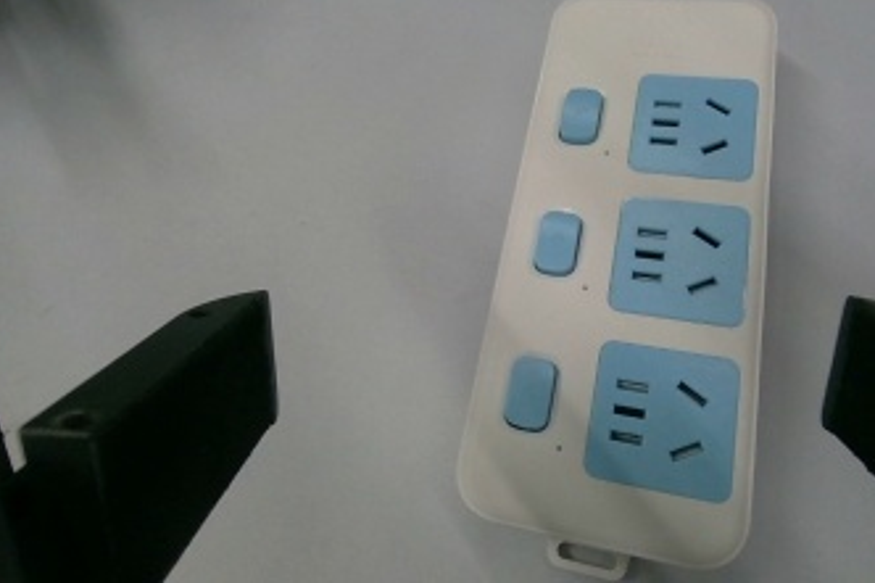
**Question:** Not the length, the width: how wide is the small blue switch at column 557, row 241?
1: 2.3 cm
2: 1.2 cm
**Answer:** 2

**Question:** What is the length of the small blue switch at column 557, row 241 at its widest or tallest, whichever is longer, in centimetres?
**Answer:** 1.8 cm.

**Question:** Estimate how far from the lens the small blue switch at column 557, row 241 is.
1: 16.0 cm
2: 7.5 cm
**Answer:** 1

